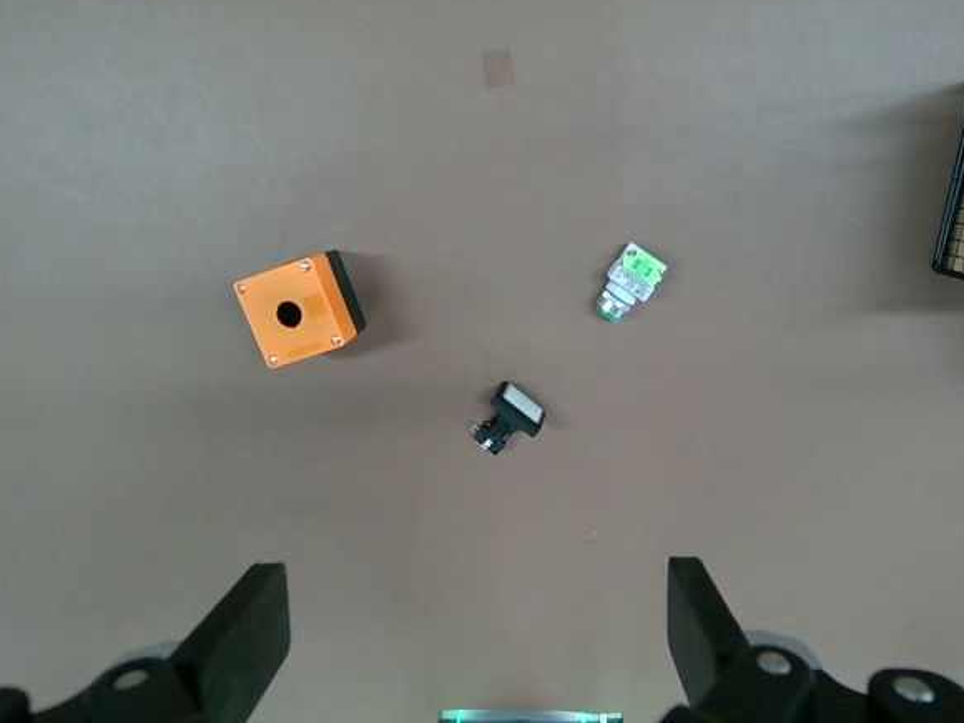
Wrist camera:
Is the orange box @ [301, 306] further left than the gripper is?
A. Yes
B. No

A

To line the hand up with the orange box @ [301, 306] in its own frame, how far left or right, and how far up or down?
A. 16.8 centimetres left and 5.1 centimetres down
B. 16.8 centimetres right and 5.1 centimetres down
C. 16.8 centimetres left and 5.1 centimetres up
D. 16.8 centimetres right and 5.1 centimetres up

C

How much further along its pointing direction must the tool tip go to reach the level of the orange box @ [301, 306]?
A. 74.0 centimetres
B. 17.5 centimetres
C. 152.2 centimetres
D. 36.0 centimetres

D

